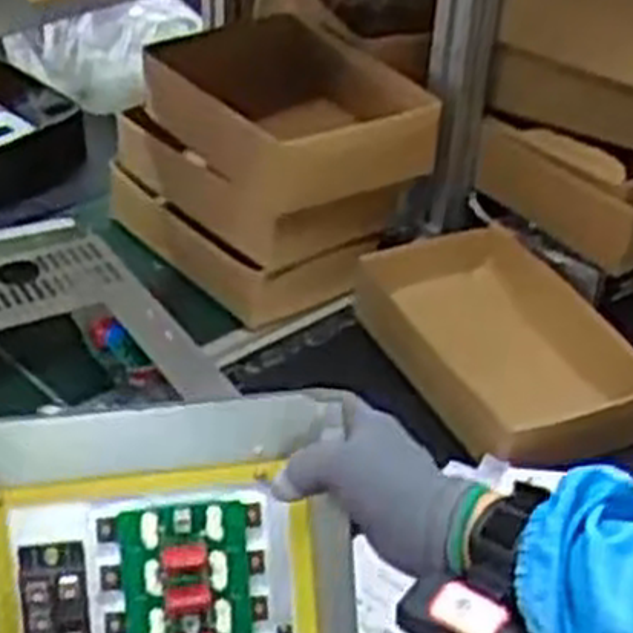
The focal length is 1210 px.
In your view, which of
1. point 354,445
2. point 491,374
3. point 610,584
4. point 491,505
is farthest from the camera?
point 491,374

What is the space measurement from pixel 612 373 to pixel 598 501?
2.056ft

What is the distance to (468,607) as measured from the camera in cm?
59.3

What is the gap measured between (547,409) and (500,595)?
0.599 metres

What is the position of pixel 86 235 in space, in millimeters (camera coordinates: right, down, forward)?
(-210, -74, 1109)

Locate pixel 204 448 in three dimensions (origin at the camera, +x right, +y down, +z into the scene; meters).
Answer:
(-0.067, 0.079, 0.721)

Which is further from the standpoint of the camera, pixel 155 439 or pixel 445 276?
pixel 445 276

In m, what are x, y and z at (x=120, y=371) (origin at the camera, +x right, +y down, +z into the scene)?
(-0.161, 0.045, 0.991)

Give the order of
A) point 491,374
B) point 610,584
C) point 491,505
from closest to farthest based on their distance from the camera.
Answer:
point 610,584
point 491,505
point 491,374

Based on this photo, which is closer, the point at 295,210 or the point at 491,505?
the point at 491,505

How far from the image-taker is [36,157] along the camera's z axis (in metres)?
1.244

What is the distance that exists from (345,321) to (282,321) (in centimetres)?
5.8

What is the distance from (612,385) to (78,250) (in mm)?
527

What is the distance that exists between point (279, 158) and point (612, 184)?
0.993 ft

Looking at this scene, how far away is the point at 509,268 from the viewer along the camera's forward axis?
1168mm

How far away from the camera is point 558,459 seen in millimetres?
953

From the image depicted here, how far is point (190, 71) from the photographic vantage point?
109.9 centimetres

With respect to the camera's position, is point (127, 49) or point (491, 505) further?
point (127, 49)

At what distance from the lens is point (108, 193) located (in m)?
1.219

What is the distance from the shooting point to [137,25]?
1.350 m

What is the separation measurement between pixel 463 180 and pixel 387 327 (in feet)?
0.605

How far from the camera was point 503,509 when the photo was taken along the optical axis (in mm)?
612

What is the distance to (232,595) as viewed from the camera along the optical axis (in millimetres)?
731
